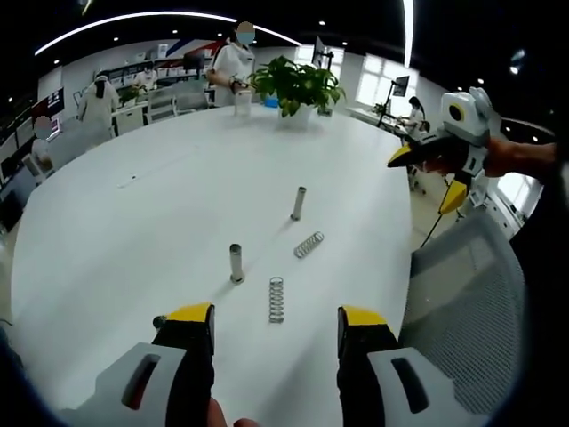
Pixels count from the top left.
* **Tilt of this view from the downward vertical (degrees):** 51°
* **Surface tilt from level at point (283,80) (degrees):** 81°
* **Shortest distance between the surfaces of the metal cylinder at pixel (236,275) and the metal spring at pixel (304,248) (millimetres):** 74 millimeters
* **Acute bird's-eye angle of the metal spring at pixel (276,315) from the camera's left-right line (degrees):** 87°
